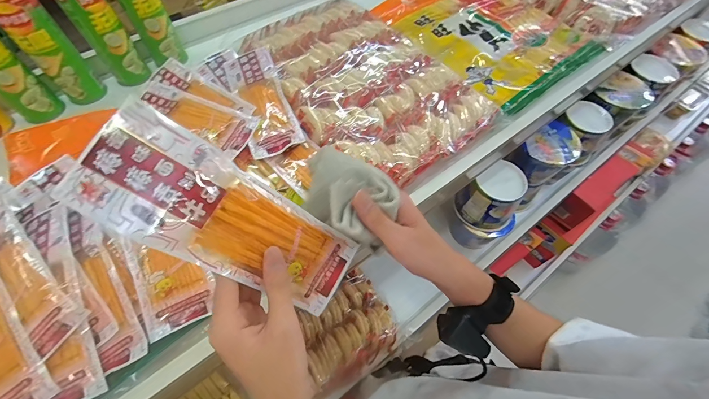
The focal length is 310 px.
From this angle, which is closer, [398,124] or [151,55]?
[398,124]

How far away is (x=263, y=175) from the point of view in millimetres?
486

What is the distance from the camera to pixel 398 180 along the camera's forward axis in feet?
1.536

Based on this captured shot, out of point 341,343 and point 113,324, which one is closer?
point 113,324

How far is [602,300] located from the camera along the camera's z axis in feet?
6.210

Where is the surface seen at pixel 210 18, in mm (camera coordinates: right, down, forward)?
(-503, -630, 1096)

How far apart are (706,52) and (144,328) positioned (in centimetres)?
136.9

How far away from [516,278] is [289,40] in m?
1.140

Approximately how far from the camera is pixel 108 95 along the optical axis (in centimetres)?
62.2

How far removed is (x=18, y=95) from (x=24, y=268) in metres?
0.382

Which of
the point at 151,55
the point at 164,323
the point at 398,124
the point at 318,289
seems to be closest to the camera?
the point at 318,289

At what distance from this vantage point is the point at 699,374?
23.6 centimetres

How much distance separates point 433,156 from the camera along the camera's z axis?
1.565 ft

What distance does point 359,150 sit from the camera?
479mm

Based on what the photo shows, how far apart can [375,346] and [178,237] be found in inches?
18.25

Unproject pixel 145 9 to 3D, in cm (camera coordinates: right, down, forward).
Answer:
(-37.8, -34.3, 57.0)

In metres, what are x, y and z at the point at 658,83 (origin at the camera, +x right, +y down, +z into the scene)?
(0.760, -0.290, 0.786)

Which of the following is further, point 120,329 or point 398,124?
point 398,124

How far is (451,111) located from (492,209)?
0.768 feet

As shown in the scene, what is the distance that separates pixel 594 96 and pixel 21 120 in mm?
1216

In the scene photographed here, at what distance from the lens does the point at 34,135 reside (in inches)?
19.49

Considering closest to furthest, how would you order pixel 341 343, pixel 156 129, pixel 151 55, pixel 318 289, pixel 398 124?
pixel 156 129 → pixel 318 289 → pixel 398 124 → pixel 341 343 → pixel 151 55

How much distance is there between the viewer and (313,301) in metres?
0.314
